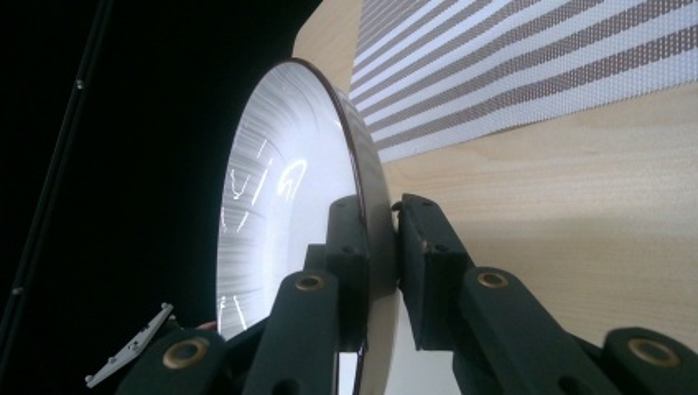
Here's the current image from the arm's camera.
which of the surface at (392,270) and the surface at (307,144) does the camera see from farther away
surface at (307,144)

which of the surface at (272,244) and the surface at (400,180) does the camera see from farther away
surface at (400,180)

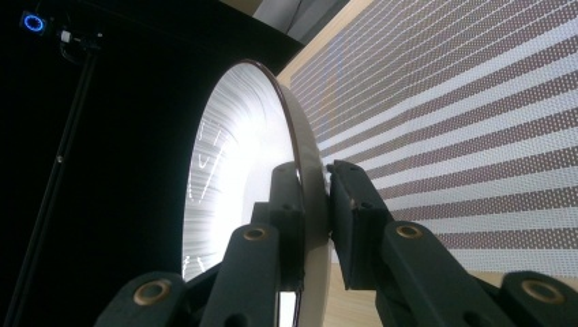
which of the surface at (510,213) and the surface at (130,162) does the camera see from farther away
surface at (130,162)

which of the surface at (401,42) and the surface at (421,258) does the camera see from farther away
surface at (401,42)

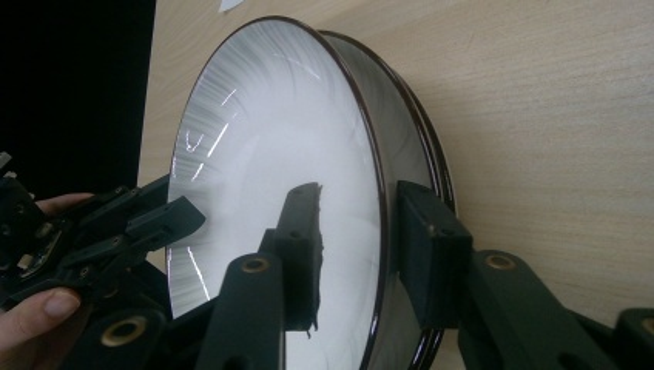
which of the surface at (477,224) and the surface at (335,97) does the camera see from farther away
surface at (335,97)

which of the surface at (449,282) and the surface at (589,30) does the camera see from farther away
surface at (589,30)

